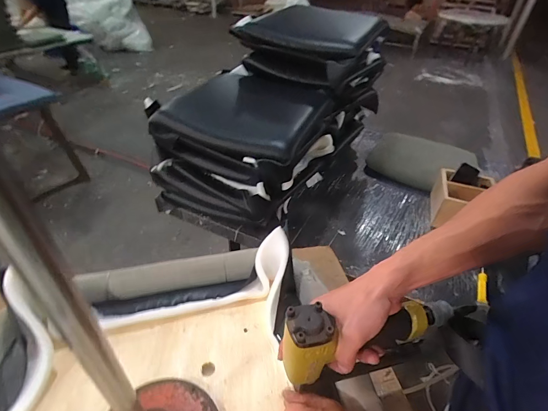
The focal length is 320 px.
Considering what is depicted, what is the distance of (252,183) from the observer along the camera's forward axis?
96.0 centimetres

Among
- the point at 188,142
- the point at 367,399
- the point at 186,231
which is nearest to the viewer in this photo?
the point at 367,399

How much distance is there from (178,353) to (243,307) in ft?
0.389

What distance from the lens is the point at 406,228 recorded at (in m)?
1.180

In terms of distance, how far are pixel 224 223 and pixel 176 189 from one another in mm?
215

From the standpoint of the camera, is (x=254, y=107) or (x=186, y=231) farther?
(x=186, y=231)

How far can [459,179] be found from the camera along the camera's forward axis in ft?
4.021

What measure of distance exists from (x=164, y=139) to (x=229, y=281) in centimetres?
65.4

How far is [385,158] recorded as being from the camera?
56.37 inches

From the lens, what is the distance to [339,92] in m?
1.147

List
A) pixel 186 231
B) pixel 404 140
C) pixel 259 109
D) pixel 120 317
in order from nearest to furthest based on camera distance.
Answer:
pixel 120 317
pixel 259 109
pixel 404 140
pixel 186 231

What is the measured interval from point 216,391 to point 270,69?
4.010 feet

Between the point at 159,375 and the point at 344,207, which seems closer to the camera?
the point at 159,375

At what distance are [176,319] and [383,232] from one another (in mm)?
880

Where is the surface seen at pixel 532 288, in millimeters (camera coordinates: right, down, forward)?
(224, 72, 274)

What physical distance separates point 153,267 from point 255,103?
80.3cm

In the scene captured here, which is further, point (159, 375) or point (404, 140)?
point (404, 140)

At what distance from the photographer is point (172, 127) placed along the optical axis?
99.9 cm

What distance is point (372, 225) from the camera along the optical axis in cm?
119.3

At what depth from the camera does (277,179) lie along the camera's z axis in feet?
2.955

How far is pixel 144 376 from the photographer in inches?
16.26

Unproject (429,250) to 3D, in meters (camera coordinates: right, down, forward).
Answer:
(0.168, 0.049, 0.344)

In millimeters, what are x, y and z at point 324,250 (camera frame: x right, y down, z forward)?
(109, 98, 683)
